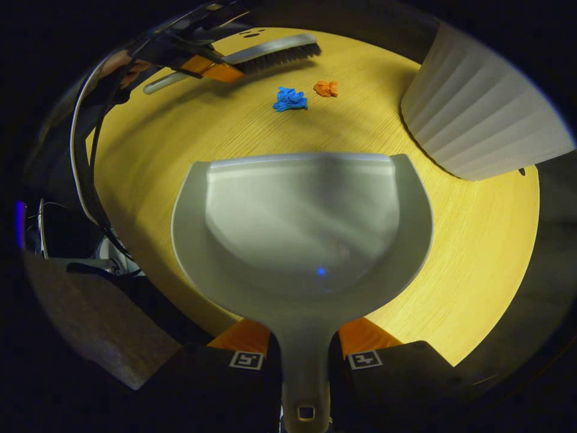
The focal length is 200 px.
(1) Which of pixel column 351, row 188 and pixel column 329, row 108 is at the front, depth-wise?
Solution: pixel column 351, row 188
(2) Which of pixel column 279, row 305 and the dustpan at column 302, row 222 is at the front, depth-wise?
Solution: pixel column 279, row 305
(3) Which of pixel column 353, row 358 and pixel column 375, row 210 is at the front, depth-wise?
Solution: pixel column 353, row 358
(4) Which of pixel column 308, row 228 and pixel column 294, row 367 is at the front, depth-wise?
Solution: pixel column 294, row 367
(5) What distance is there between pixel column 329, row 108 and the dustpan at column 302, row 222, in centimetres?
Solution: 20.4 centimetres
